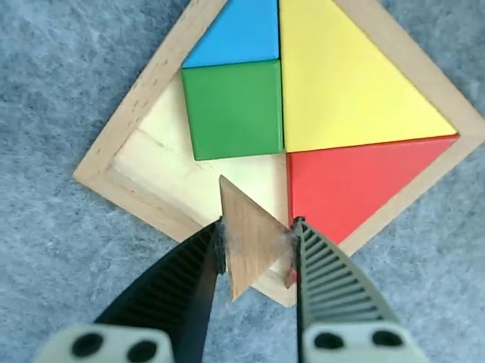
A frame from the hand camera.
1. For my lab report, what is the width of the green square?
0.035 meters
2. Identify the one closer to the camera: the plain wood triangle at (250,243) or the red triangle at (357,182).
the plain wood triangle
